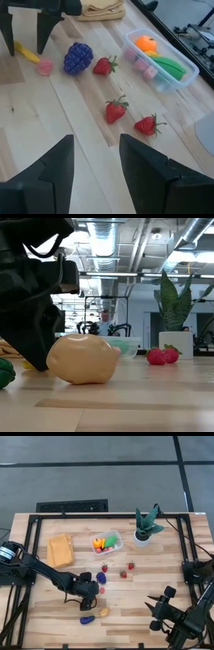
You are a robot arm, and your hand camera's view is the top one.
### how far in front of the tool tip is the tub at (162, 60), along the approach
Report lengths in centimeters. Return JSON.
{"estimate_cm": 34.8}

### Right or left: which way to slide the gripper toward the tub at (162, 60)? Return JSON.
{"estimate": "right"}

